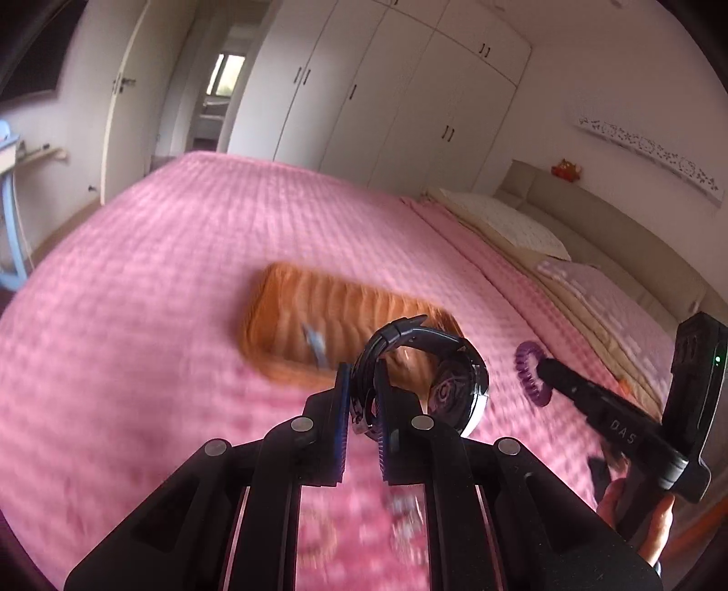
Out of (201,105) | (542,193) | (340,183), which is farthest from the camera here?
(201,105)

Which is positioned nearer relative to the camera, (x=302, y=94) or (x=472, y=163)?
(x=302, y=94)

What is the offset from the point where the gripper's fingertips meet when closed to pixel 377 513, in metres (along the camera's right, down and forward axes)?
(0.013, 0.163, 0.076)

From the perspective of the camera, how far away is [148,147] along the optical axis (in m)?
1.813

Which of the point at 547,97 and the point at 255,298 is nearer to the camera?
the point at 255,298

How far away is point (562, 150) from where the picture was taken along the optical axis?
144.4 centimetres

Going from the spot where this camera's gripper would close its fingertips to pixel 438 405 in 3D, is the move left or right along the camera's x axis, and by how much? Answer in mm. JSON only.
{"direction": "right", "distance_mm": 40}

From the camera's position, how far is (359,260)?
616mm

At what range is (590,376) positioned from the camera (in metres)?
0.583

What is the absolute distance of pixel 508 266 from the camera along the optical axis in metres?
0.995

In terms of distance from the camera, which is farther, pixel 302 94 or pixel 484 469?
pixel 302 94

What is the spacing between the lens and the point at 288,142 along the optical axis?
172.8 cm

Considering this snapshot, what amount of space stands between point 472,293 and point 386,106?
5.781 feet

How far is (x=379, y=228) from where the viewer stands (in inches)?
34.07

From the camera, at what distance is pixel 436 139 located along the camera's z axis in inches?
78.04

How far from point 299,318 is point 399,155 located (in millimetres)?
2051

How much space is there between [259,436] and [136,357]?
163mm

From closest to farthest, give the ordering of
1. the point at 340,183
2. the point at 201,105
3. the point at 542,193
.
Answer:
1. the point at 340,183
2. the point at 542,193
3. the point at 201,105

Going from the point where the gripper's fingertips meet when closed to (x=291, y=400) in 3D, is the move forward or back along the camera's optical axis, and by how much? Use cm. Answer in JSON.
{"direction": "forward", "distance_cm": 14.9}

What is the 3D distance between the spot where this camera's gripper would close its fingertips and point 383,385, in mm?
29

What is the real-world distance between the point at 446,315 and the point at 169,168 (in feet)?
3.205

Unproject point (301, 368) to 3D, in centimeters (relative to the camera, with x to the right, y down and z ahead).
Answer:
(-5.7, 6.1, 24.6)

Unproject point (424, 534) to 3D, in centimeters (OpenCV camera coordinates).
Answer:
(5.8, 22.6, 19.5)

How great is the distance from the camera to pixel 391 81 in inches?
63.11

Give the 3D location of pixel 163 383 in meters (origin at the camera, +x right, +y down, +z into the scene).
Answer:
(-0.205, 0.083, 0.223)

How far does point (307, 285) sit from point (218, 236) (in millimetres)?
242

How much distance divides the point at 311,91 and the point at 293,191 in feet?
4.200
